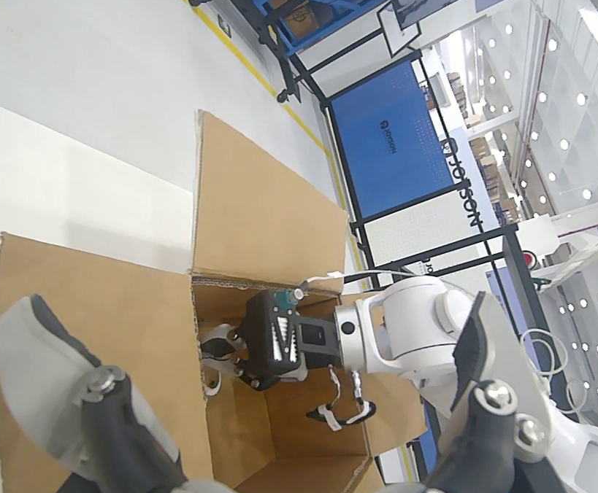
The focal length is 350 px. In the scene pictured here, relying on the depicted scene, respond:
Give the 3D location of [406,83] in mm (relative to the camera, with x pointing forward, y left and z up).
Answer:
(3533, -1052, 1595)

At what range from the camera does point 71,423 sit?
0.073 m

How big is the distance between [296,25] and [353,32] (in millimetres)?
517

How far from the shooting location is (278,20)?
271.9cm

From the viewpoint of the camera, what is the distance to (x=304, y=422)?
0.495 m

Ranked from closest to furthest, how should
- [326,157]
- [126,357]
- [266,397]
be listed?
1. [126,357]
2. [266,397]
3. [326,157]

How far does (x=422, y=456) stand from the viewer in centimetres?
278.7

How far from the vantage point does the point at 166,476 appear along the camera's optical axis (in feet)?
0.212

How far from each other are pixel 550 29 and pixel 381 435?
512.7cm

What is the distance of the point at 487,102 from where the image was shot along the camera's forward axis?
15.457ft

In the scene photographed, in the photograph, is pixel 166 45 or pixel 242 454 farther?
pixel 166 45

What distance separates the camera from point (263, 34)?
2723 millimetres

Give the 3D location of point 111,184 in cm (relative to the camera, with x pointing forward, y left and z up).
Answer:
(40.9, 21.5, 7.1)

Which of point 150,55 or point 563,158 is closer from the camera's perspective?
point 150,55

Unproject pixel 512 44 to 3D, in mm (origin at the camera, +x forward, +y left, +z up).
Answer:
(4279, -2580, 2449)

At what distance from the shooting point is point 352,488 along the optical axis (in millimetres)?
368

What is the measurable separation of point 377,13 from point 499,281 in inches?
95.14

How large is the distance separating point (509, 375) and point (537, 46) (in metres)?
5.216

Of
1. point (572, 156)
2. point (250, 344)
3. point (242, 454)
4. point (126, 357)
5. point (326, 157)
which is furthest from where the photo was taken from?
point (572, 156)

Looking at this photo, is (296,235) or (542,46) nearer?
(296,235)

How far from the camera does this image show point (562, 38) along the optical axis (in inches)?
151.95

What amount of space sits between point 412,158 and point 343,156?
71.3 centimetres
